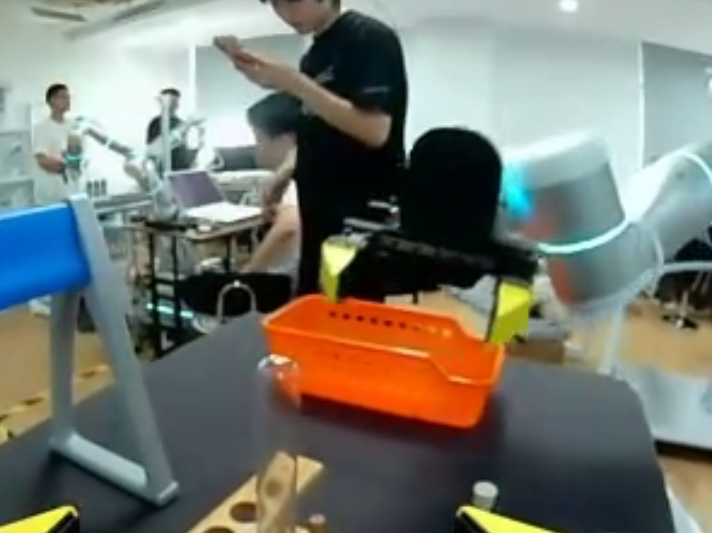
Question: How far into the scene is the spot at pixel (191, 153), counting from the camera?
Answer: It's 331 cm away.

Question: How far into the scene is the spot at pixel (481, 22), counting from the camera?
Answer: It's 483 cm away.

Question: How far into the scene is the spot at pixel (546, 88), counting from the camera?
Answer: It's 480 cm away.

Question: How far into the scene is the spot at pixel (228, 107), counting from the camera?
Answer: It's 598 cm away.

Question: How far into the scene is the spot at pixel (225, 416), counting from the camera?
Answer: It's 57 cm away.

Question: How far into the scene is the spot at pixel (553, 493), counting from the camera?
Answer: It's 45 cm away.

